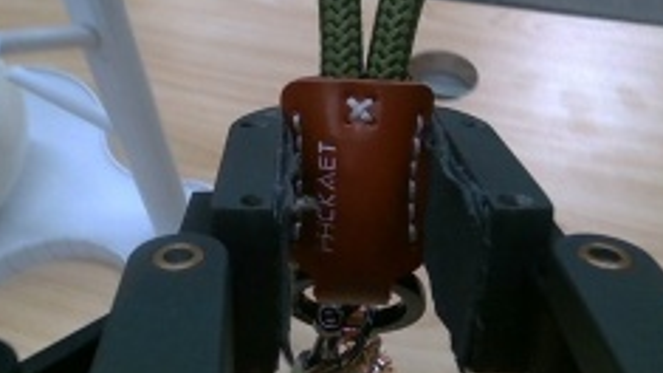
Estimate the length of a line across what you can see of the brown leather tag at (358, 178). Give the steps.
True size ≈ 3.5 cm
Edge pixels: (358, 80), (358, 303)
Size in pixels = 303 − 80 = 223 px
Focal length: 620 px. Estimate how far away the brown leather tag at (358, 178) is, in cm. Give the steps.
Depth = focal length × true size ÷ size in pixels = 620 × 3.5 ÷ 223 = 9.7 cm
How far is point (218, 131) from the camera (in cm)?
37.1
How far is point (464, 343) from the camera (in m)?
0.08
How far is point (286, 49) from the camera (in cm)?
42.4
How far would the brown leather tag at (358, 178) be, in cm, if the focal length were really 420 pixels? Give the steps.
Depth = focal length × true size ÷ size in pixels = 420 × 3.5 ÷ 223 = 6.6 cm
